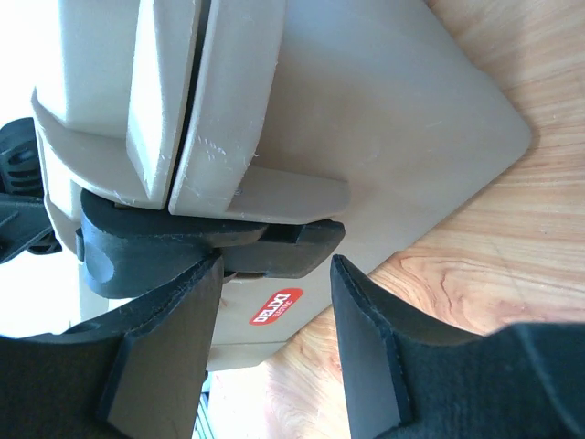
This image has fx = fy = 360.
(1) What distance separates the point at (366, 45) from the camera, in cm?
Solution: 12.7 cm
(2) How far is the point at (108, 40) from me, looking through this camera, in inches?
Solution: 3.8 in
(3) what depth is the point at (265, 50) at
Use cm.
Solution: 9.1 cm
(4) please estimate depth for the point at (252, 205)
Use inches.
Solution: 5.1 in
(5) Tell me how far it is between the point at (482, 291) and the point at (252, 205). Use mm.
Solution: 147 mm
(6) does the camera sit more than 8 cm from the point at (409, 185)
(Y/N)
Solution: Y
